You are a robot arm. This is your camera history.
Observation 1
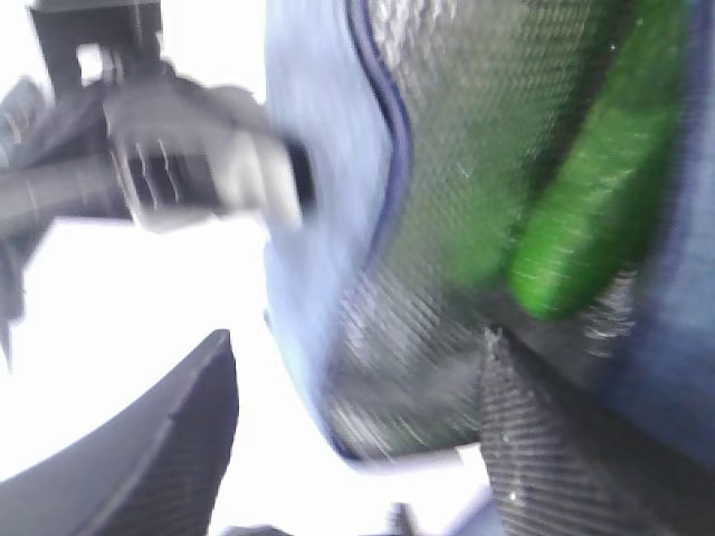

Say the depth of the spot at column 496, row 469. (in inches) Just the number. 4.2
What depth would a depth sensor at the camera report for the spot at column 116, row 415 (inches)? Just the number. 3.3
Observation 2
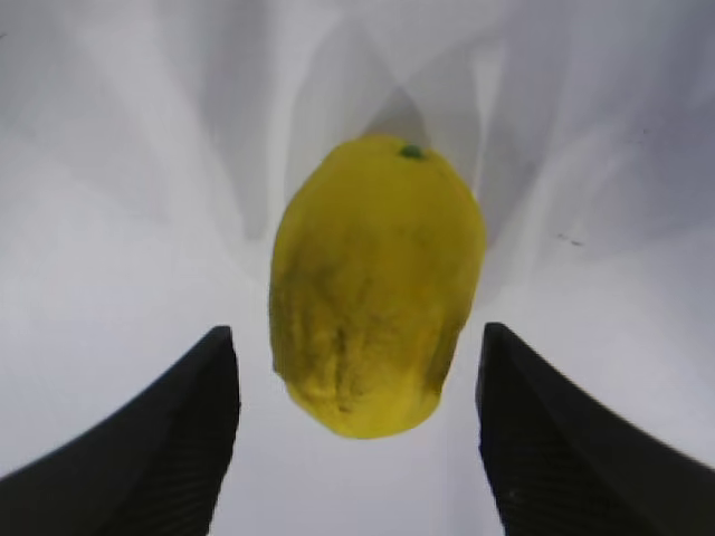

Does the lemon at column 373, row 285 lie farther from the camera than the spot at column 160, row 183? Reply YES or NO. NO
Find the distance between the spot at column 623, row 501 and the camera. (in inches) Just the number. 2.4
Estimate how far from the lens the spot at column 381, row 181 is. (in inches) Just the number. 3.9
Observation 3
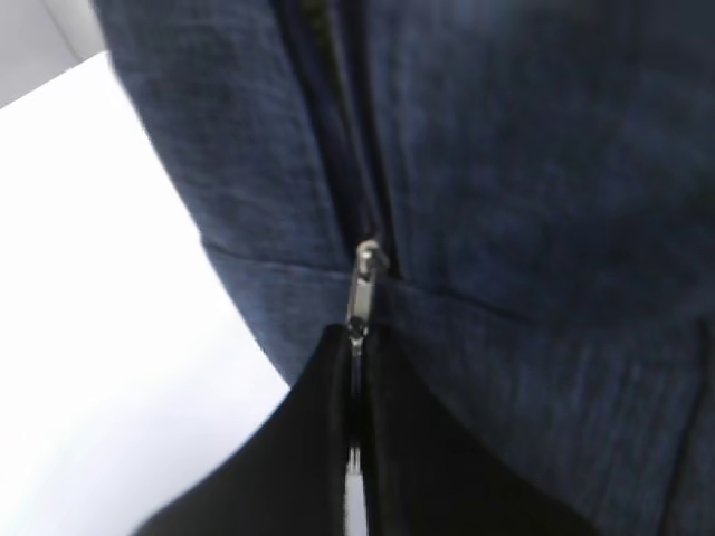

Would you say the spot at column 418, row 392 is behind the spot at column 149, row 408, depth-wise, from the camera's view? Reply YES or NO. NO
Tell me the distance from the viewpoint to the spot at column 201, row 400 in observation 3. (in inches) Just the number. 8.1
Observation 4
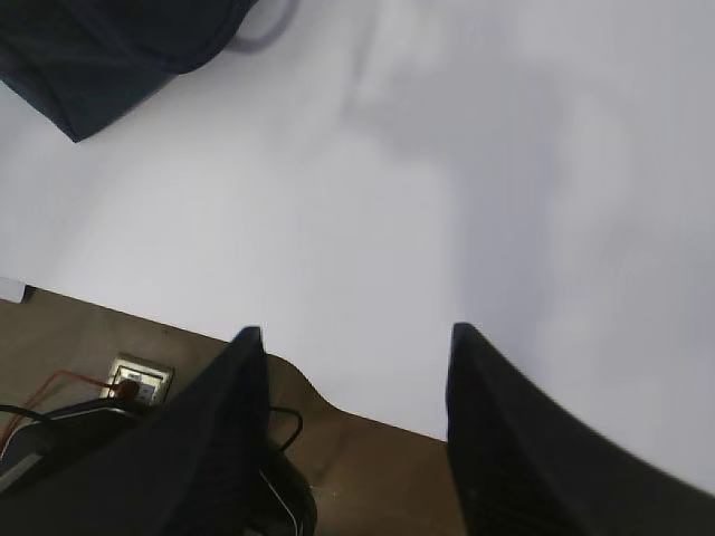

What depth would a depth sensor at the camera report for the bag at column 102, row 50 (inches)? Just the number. 15.7
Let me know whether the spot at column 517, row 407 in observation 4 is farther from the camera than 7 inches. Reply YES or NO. NO
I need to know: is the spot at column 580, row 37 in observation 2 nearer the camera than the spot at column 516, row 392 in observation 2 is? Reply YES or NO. NO
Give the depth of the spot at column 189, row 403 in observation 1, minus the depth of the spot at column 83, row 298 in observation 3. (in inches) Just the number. -7.5
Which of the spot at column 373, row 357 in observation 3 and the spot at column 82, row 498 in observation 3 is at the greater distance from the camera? spot at column 82, row 498 in observation 3
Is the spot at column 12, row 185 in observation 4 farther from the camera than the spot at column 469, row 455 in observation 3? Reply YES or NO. YES
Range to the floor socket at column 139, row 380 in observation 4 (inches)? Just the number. 48.3
